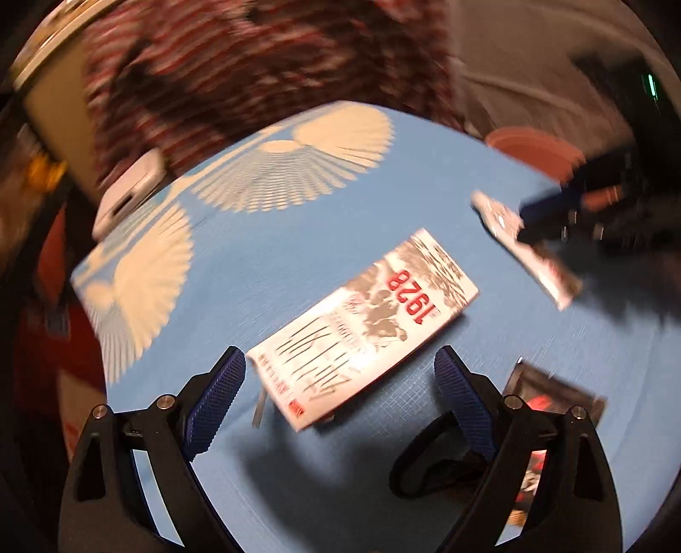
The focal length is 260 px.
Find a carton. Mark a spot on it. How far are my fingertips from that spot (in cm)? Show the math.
Where the fingertips would meet: pixel (340, 345), depth ~ 13.1 cm
Carton: pixel (366, 327), depth ~ 12.5 cm
Forward = object depth - fingertip depth = 12.5 - 13.1 = -0.6 cm
Right of the fingertips ~ 1.3 cm
Down from the fingertips ~ -1.0 cm
Straight-line distance = sqrt(forward**2 + right**2 + down**2) = sqrt((-0.6)**2 + 1.3**2 + (-1.0)**2) = 1.7 cm
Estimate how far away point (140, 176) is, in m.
0.365
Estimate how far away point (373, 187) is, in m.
0.238
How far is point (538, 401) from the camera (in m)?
0.107
